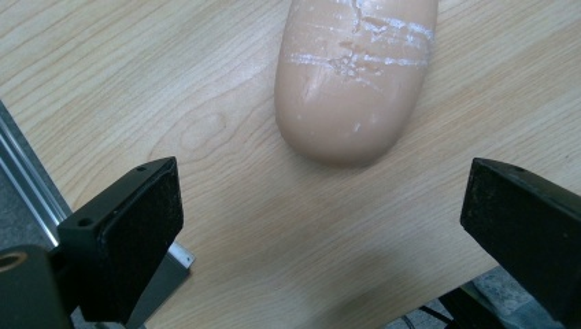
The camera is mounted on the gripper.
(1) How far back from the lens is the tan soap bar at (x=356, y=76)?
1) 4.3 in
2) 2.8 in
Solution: 1)
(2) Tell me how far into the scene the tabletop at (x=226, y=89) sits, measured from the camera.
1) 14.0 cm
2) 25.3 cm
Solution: 1)
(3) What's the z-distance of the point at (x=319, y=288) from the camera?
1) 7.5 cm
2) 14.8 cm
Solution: 2)
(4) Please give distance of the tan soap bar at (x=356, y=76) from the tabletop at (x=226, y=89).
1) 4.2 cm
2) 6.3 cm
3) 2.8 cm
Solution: 2)
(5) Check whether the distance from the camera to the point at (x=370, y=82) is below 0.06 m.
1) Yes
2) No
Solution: 2)
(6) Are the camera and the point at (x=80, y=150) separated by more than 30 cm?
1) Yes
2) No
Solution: 2)
